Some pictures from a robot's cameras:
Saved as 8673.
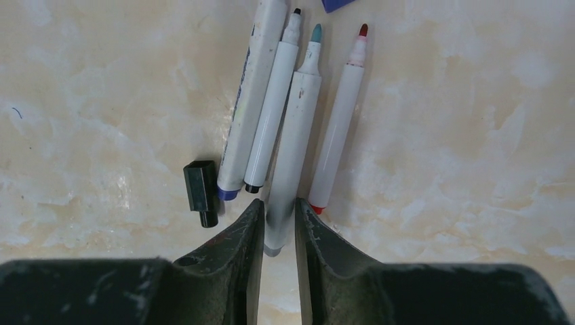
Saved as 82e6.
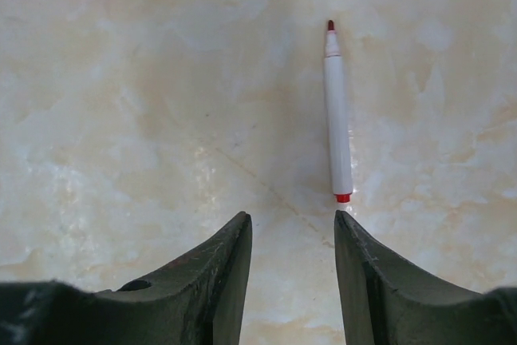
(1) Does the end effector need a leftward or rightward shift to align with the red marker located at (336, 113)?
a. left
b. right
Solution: b. right
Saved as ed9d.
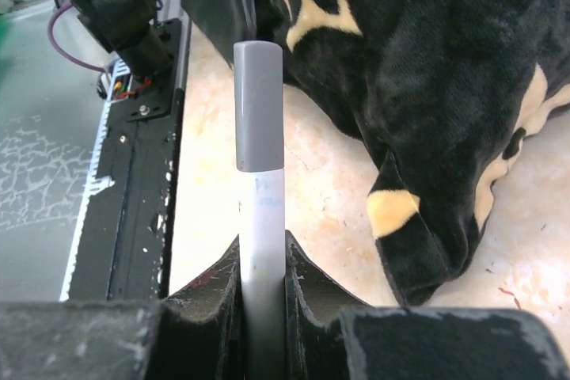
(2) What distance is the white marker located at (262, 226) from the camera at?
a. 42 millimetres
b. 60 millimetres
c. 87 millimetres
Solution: c. 87 millimetres
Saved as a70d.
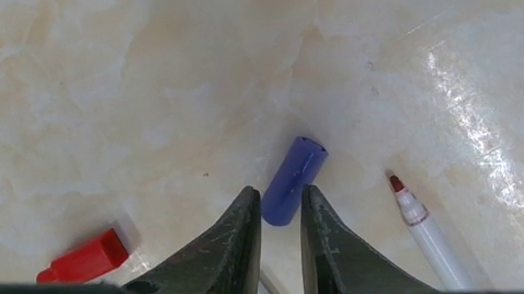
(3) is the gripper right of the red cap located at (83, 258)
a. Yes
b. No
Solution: a. Yes
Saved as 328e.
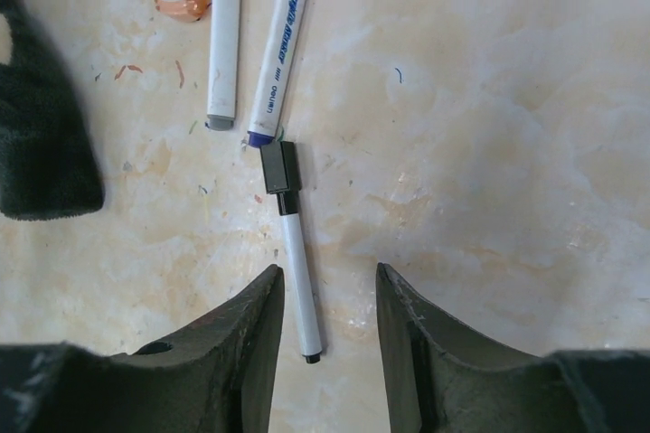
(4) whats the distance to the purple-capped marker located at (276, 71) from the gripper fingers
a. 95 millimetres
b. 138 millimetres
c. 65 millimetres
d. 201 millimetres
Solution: a. 95 millimetres
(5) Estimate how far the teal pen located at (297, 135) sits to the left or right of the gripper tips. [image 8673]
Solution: right by 8 millimetres
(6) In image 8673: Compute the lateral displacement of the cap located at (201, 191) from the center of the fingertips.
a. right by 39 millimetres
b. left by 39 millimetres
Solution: b. left by 39 millimetres
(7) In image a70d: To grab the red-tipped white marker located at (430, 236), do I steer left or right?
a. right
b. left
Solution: a. right
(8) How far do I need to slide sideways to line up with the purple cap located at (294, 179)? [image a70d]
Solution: right by 4 millimetres
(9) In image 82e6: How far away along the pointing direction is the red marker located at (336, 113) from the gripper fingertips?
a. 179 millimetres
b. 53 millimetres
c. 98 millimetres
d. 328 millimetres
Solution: b. 53 millimetres
